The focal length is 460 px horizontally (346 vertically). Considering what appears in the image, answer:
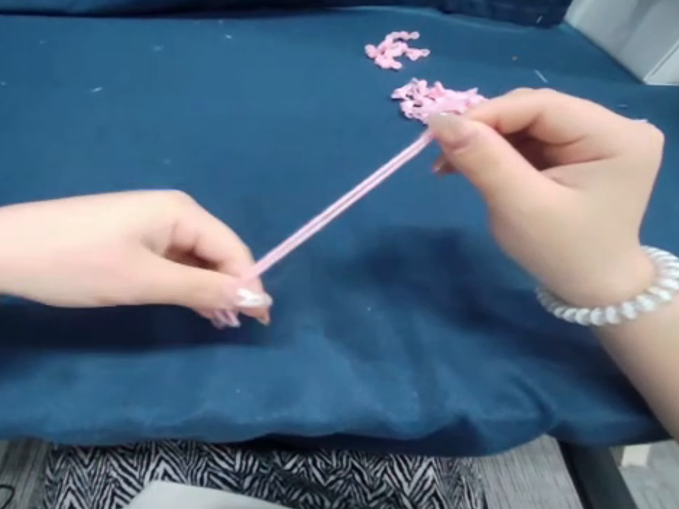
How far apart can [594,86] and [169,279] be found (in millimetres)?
579

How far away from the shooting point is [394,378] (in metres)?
0.241

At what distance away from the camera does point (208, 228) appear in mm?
183

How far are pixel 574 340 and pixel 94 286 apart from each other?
26.2 centimetres

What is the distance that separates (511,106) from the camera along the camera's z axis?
0.551 feet

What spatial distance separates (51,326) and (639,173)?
27.4 cm

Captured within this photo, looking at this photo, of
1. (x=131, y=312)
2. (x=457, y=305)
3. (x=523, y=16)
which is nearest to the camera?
(x=131, y=312)

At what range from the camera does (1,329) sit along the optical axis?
0.216m

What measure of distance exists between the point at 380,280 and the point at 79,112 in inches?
12.44

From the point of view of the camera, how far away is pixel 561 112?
0.165 meters

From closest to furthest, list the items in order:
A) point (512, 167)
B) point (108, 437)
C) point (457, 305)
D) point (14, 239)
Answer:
point (14, 239) < point (512, 167) < point (108, 437) < point (457, 305)

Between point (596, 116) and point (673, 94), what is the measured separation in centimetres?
50.2

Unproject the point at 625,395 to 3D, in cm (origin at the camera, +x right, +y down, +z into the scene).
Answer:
(15.1, 10.1, 26.7)

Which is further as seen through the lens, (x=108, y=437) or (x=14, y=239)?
(x=108, y=437)

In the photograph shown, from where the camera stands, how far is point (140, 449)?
380mm

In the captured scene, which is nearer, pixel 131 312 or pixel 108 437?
pixel 108 437

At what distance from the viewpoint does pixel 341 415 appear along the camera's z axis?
0.227 meters

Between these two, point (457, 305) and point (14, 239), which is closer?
point (14, 239)

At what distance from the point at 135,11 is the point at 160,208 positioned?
555 millimetres

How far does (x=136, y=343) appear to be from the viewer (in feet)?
0.748

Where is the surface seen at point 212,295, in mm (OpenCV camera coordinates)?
(-52, 22, 178)

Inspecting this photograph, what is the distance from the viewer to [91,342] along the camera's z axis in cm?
22.4

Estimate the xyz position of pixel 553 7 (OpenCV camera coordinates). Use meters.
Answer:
(0.275, -0.432, 0.628)
